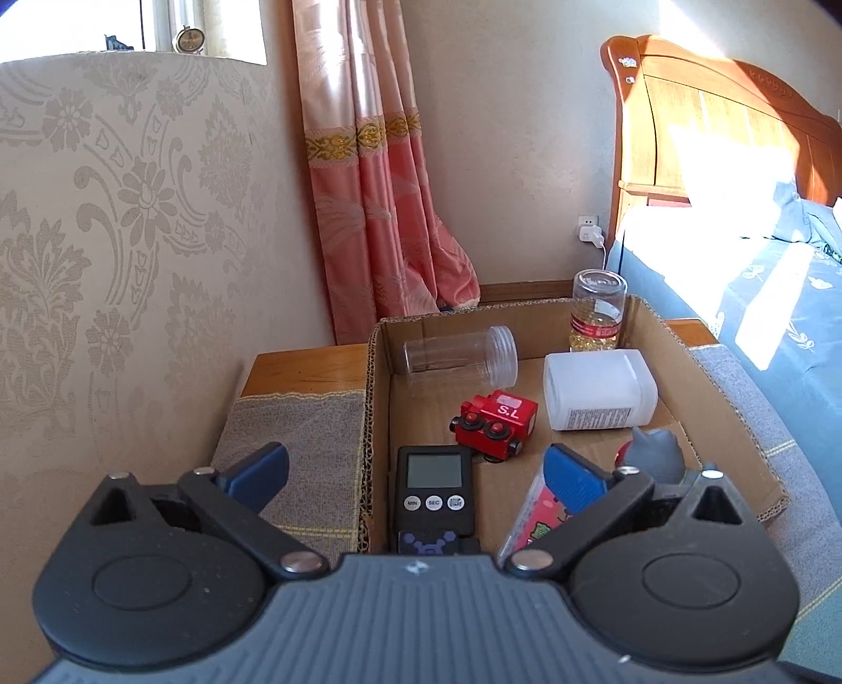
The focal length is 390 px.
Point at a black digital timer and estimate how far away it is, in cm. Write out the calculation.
Pixel: (434, 492)
Edge pixels: (396, 493), (473, 491)
Size in pixels = sqrt((473 - 396)**2 + (493 - 491)**2) = 77 px
Physical size ~ 5.0 cm
Distance from the camera = focal length * physical size / size in pixels = 390 * 5.0 / 77 = 25.3 cm
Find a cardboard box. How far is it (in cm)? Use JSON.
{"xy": [694, 409], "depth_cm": 24.9}
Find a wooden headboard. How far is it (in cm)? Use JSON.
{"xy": [664, 86], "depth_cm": 88.8}
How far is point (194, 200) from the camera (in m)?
0.33
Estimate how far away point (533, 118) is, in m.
1.10
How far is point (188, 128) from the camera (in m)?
0.30
